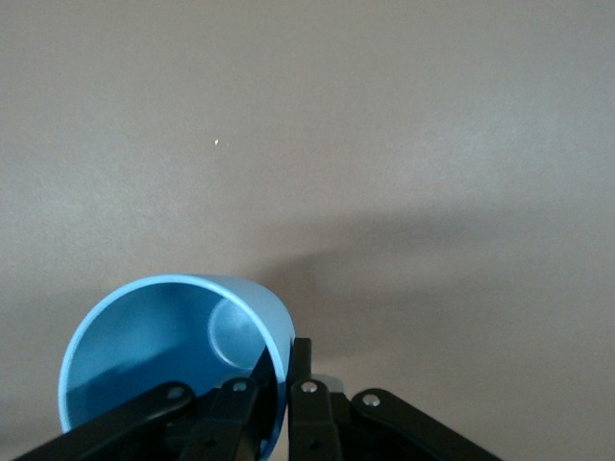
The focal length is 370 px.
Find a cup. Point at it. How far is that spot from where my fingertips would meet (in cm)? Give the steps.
Where the fingertips would meet: pixel (287, 375), depth ≈ 16.4 cm
Cup: pixel (164, 336), depth ≈ 17.7 cm
Ahead = object depth − fingertip depth = 17.7 − 16.4 = 1.3 cm
Right of the fingertips ≈ -5.9 cm
Down from the fingertips ≈ -1.4 cm
Distance = √(ahead² + right² + down²) = √(1.3² + (-5.9)² + (-1.4)²) = 6.2 cm
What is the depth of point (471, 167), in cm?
28.6
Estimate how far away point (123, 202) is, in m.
0.256
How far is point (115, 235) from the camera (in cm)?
25.6
